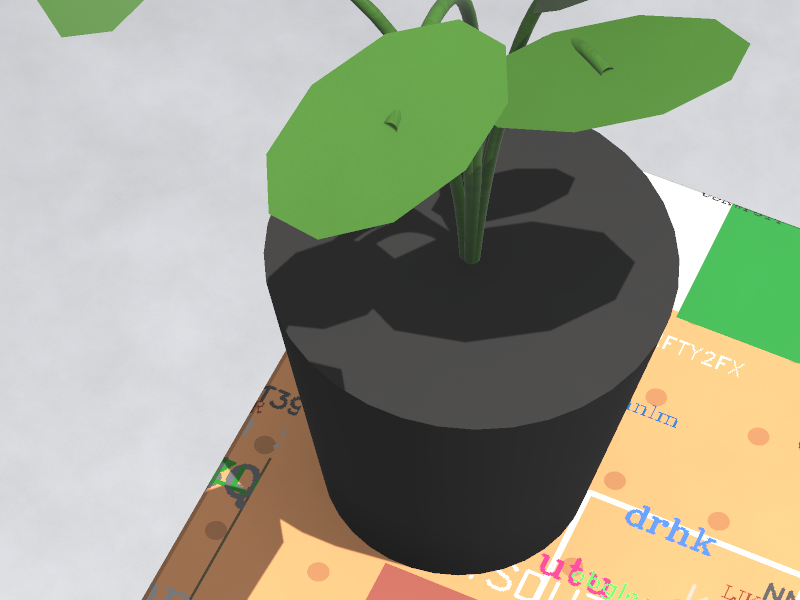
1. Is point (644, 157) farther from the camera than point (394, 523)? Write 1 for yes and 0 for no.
1
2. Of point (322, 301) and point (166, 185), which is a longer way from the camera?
point (166, 185)
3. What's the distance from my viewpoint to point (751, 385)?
1206 mm
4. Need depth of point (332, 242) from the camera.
1090 mm
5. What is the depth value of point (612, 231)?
1096 mm
